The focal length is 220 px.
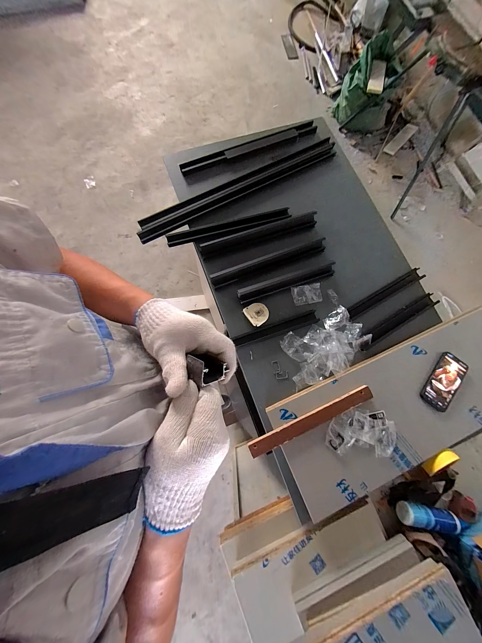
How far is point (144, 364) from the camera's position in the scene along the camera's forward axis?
0.903 feet

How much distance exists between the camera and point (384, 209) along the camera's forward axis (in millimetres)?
1672

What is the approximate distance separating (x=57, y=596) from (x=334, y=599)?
66.4 centimetres

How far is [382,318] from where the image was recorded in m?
0.687

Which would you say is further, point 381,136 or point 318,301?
point 381,136

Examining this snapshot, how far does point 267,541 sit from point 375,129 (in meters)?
2.831

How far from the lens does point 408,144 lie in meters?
1.861

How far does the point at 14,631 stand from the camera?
117 millimetres

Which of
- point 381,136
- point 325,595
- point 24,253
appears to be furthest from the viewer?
point 381,136

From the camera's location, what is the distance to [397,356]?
25.23 inches

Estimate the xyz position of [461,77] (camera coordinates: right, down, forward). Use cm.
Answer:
(118.6, -130.9, 115.7)

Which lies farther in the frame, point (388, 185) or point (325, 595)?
point (388, 185)

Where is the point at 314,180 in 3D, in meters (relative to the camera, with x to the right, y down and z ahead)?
(0.271, -0.518, 0.792)

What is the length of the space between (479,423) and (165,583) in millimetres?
824

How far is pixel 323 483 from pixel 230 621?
1.125 m

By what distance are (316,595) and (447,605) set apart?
9.96 inches

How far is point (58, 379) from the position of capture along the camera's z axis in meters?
0.177

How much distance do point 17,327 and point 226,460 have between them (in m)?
1.338

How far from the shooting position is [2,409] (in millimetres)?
143

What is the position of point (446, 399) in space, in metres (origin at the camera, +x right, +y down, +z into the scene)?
(0.567, 0.215, 0.594)

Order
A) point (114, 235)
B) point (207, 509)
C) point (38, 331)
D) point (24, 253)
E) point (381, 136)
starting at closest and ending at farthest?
point (38, 331) → point (24, 253) → point (207, 509) → point (114, 235) → point (381, 136)

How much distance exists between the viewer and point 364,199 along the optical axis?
2.490 feet

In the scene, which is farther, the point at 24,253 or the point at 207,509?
the point at 207,509
